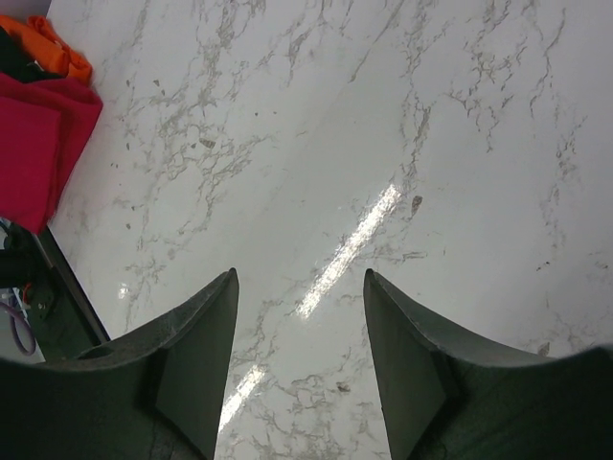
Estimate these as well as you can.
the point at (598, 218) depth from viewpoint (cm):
22.7
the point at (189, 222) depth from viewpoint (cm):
42.1
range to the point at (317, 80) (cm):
33.6
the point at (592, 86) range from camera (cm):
23.0
